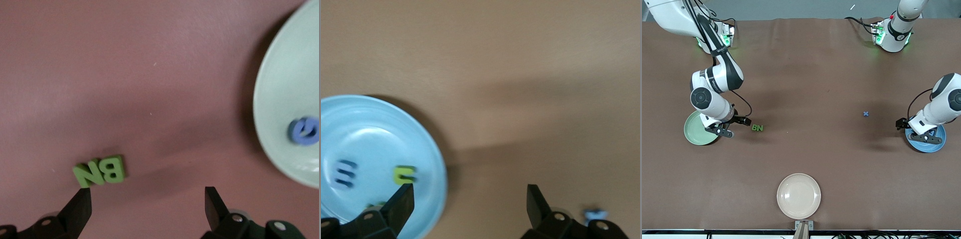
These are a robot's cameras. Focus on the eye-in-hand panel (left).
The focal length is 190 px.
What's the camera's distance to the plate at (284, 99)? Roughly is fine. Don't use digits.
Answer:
one hundred ninety-eight millimetres
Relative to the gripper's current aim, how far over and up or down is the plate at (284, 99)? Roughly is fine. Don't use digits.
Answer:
right: one hundred thirty-nine millimetres and up: seventy-seven millimetres
